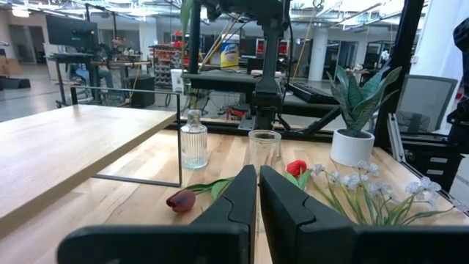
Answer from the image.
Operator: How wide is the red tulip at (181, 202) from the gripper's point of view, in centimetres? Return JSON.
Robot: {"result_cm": 3.9}
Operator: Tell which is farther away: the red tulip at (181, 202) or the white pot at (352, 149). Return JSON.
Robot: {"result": "white pot"}
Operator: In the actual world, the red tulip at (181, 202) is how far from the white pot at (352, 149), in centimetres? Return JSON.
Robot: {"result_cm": 42.8}
